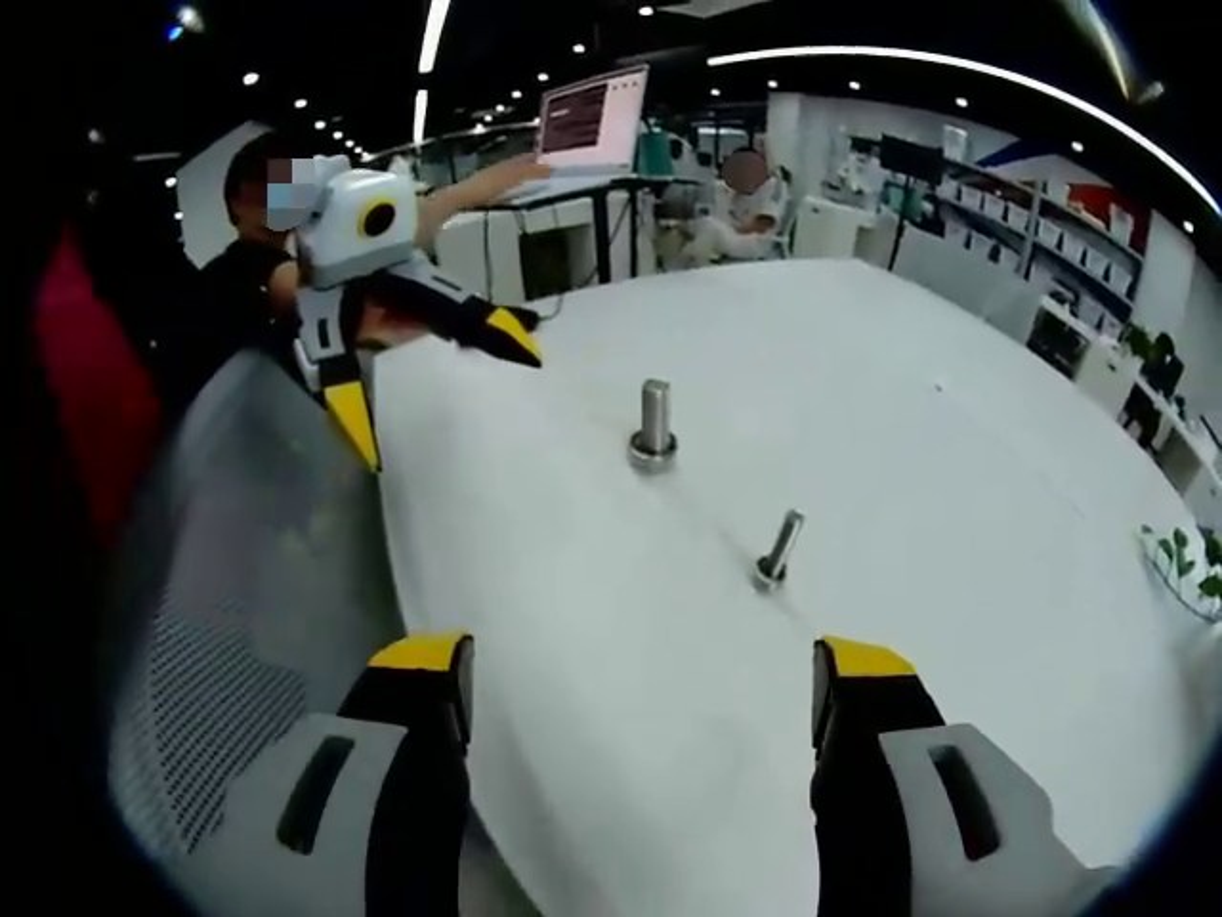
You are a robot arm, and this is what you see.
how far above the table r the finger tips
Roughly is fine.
The fingertips are 7 centimetres off the table.
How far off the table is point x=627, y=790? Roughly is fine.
Relative to the table, the height of point x=627, y=790 is 0 centimetres.
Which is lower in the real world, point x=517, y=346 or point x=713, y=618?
The one that's lower is point x=713, y=618.
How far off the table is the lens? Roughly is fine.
The camera is 21 centimetres above the table.
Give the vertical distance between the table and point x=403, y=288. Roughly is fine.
Measured up from the table, point x=403, y=288 is at 15 centimetres.
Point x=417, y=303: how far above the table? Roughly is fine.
Point x=417, y=303 is 14 centimetres above the table.
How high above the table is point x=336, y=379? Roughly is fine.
Point x=336, y=379 is 13 centimetres above the table.
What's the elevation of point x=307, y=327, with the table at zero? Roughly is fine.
Relative to the table, the height of point x=307, y=327 is 15 centimetres.
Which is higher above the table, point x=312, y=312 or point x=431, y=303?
The one that's higher is point x=312, y=312.
